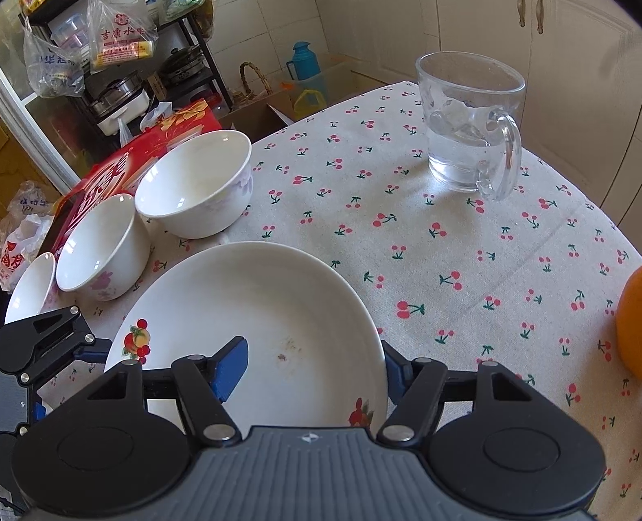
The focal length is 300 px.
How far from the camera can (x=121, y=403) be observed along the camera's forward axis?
57 millimetres

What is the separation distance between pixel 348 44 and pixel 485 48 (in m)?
0.852

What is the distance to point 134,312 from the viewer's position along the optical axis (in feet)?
0.528

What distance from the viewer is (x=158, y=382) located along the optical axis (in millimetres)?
78

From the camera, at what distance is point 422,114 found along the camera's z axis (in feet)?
0.970

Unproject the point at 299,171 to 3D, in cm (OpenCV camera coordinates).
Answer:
(-1.9, -8.4, 27.5)

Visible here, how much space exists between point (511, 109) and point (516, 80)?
0.095ft

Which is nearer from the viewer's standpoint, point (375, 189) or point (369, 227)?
point (369, 227)

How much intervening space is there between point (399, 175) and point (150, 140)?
0.487 m

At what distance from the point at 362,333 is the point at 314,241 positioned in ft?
0.365

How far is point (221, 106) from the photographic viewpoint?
117.8cm

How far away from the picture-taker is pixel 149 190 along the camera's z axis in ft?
0.778

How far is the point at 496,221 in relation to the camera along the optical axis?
201 mm

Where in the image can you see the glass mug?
(467, 134)

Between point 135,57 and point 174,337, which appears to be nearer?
point 174,337

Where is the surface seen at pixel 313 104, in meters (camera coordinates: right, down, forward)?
(-0.027, -0.688, 1.210)

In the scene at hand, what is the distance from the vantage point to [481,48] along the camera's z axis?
2.318 feet

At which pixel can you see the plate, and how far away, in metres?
[259,280], 0.160 metres

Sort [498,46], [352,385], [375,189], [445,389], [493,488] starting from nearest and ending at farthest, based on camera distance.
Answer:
[493,488] < [445,389] < [352,385] < [375,189] < [498,46]
